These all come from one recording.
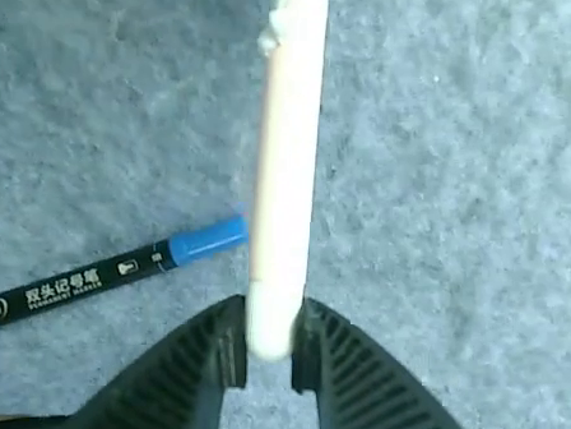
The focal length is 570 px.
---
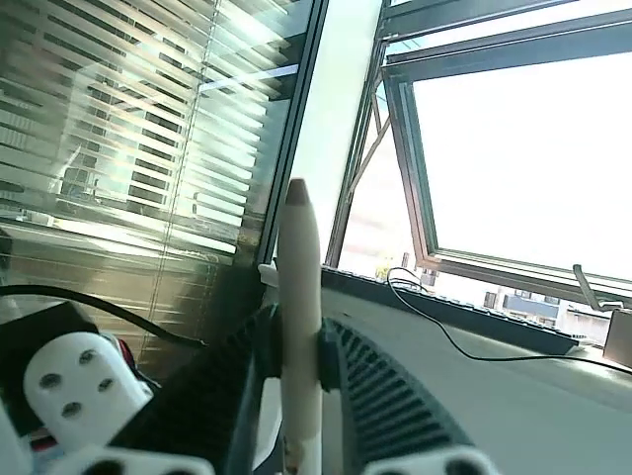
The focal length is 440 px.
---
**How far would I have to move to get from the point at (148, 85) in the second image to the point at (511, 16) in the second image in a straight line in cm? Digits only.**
59.7

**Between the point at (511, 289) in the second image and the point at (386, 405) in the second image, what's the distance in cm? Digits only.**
93.1

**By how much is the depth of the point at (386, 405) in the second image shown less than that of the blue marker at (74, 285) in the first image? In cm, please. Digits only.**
9.0

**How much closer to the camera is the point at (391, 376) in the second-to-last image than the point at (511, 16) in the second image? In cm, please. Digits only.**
65.1

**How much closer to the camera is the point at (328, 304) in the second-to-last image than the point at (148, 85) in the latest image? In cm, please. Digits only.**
44.7

